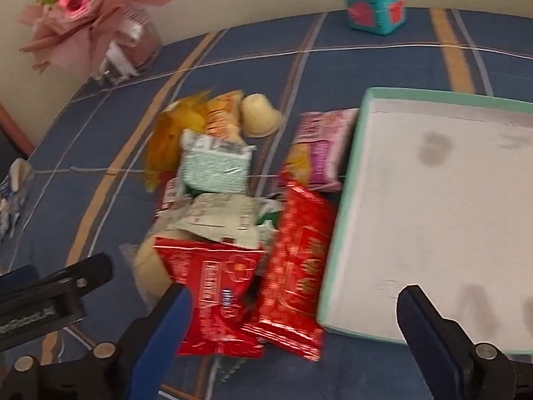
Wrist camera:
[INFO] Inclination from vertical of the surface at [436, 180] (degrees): 90
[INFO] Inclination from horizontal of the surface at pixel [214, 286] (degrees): 32
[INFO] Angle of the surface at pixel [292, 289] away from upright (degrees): 44
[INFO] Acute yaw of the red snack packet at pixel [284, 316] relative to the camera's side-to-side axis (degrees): 72
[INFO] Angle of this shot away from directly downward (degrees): 39
